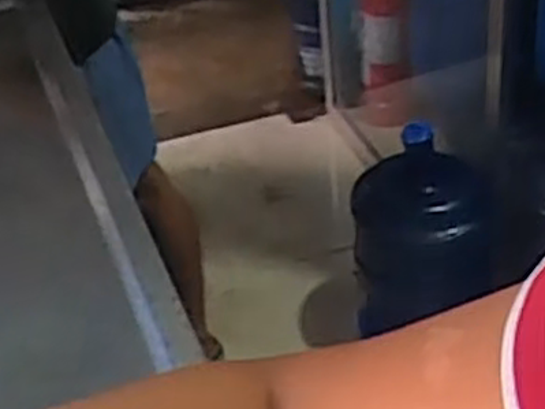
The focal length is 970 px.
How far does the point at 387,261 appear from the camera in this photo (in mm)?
1671

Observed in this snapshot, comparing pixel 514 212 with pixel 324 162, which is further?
pixel 324 162

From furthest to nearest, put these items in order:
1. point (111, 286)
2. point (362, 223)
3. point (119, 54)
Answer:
point (362, 223) > point (119, 54) > point (111, 286)

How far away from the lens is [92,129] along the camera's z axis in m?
1.055

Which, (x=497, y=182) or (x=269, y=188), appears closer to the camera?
(x=497, y=182)

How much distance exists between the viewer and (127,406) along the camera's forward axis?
34.3 centimetres

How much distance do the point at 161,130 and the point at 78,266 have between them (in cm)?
189.6

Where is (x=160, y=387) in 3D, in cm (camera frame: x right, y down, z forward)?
(-4.0, 6.6, 35.5)

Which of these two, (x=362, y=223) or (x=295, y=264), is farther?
(x=295, y=264)

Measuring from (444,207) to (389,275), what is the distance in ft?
0.527

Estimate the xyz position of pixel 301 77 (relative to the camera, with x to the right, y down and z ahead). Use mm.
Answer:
(84, -369, 2835)

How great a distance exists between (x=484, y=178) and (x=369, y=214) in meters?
0.238

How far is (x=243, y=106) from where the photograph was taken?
294.3 cm

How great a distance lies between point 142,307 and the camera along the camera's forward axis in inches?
32.23

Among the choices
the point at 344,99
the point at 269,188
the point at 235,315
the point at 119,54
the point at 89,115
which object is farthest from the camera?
the point at 344,99

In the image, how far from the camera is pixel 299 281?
2179mm

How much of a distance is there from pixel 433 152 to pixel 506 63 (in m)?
0.228

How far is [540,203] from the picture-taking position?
1732 mm

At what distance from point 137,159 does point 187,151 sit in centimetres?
74.4

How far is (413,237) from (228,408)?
134.8cm

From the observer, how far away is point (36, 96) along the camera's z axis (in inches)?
47.87

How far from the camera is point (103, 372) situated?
78.7 centimetres

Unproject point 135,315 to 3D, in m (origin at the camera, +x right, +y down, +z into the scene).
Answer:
(-0.111, 0.090, 0.814)
